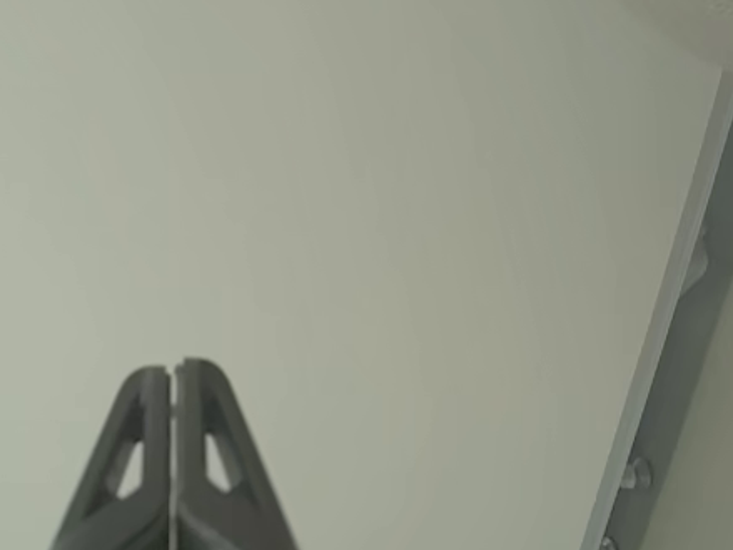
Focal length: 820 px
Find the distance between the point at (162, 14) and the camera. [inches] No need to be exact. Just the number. 25
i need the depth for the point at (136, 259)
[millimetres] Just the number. 711
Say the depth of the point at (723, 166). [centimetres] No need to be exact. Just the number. 81
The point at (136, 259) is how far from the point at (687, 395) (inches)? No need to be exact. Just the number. 22
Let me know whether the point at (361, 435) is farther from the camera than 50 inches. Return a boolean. false
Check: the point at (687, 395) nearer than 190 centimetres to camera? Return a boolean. true
